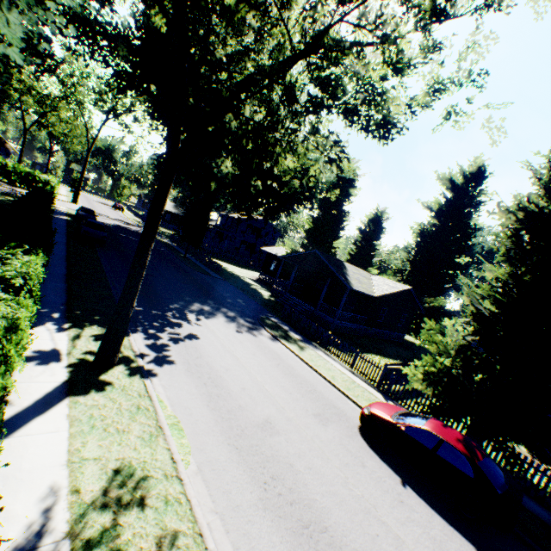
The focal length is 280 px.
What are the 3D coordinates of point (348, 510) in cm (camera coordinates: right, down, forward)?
(178, 575, 673)

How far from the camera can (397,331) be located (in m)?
33.7

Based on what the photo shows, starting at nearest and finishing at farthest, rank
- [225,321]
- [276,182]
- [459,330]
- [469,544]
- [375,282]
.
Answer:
[469,544]
[459,330]
[225,321]
[375,282]
[276,182]

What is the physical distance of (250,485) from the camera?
6.39 m

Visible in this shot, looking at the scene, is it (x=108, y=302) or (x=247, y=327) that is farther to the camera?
(x=247, y=327)

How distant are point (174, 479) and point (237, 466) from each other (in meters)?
1.64

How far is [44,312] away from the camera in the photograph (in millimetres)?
10109

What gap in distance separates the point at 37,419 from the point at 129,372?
275 cm

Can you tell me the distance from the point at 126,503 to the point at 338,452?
626 centimetres

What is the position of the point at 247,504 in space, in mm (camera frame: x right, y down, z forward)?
(-601, 4925, 5914)

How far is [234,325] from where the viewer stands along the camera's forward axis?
1703cm

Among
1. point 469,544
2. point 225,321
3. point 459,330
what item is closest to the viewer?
point 469,544

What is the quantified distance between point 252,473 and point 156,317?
922cm

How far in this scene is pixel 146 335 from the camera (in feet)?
37.9

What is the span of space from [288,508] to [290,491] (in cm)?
47

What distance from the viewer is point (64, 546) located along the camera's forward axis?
408 cm

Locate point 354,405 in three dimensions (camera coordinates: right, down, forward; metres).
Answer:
(3.56, 5.90, 12.45)

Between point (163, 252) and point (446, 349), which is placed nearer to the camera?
point (446, 349)

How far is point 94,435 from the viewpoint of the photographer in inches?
237

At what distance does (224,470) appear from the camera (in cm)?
654

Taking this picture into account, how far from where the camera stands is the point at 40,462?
507cm

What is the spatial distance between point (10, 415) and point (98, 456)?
2.08 meters

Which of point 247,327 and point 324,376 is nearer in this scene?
point 324,376
